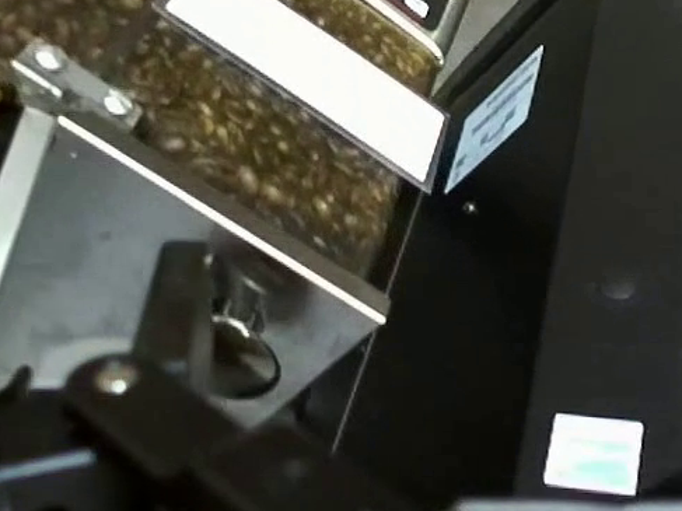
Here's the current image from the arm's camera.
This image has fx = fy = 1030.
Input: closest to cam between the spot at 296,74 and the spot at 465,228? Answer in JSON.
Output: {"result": "spot at 296,74"}
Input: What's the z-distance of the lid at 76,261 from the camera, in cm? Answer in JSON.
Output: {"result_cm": 31.3}
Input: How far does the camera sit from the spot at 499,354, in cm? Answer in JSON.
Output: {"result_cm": 40.7}
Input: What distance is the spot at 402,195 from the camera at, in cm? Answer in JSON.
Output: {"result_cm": 34.8}
